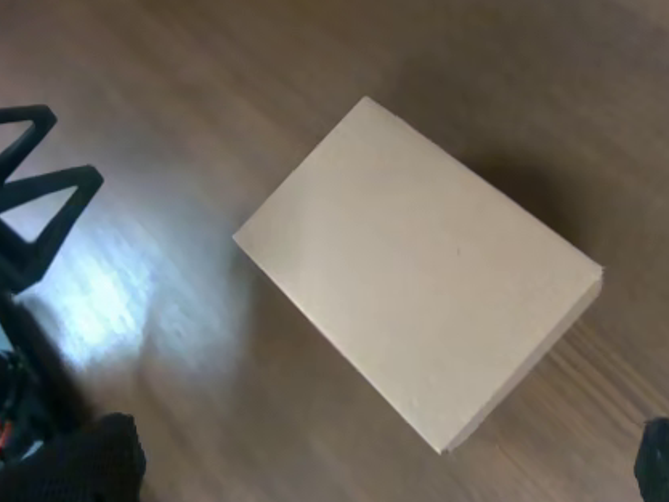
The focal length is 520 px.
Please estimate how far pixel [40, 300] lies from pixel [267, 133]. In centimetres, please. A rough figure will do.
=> 28 centimetres.
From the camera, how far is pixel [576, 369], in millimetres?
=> 351 millimetres.
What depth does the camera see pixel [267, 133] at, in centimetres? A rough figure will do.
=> 51 centimetres.
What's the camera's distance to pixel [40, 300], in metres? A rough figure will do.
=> 0.55 metres.
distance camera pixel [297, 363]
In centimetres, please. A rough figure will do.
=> 43 centimetres.
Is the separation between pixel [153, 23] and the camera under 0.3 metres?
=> No.
